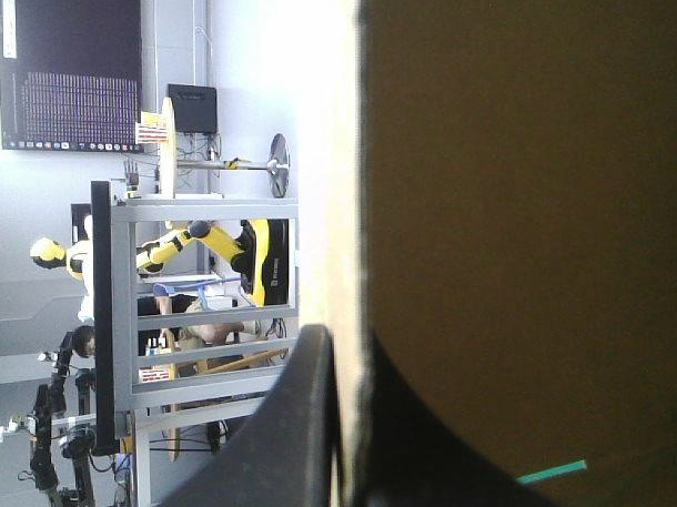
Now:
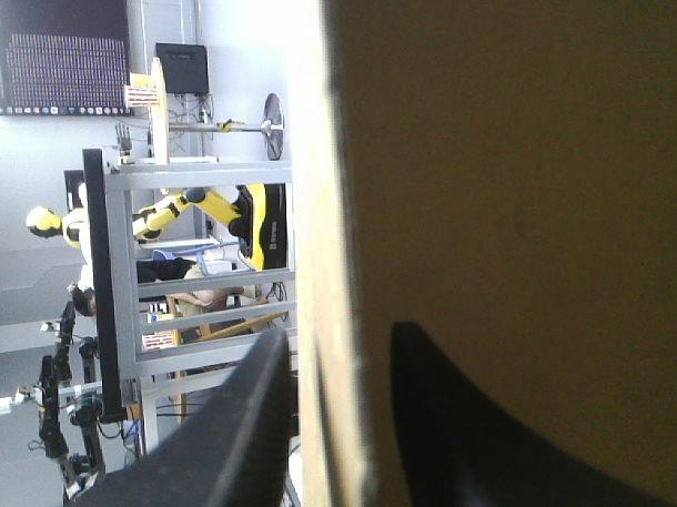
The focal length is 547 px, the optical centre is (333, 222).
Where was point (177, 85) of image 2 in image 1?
[186, 125]
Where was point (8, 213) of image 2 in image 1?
[13, 244]
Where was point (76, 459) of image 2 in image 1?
[65, 493]
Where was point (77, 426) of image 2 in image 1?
[68, 459]
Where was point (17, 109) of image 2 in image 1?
[28, 143]
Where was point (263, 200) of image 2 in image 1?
[266, 236]
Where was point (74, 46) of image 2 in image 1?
[88, 85]
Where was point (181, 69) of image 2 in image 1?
[191, 109]
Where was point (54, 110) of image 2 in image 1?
[65, 145]
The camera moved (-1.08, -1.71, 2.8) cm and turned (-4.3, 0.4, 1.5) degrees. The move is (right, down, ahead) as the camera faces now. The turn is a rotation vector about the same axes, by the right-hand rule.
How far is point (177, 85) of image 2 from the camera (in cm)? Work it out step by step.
Match in image 1: (186, 125)
Lens distortion: small
Corrected for the turn = (186, 125) rotated by (4.3, -0.4, -1.5) degrees = (176, 86)
Parallax in x = 176 - 177 = -1 px, too small to triangulate
Depth by eye ~ 575.2 cm
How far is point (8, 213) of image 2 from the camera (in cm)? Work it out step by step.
Match in image 1: (13, 244)
Lens distortion: small
Corrected for the turn = (13, 244) rotated by (4.3, -0.4, -1.5) degrees = (8, 211)
Parallax in y = 211 - 213 = -2 px, too small to triangulate
Depth by eye ~ 524.7 cm
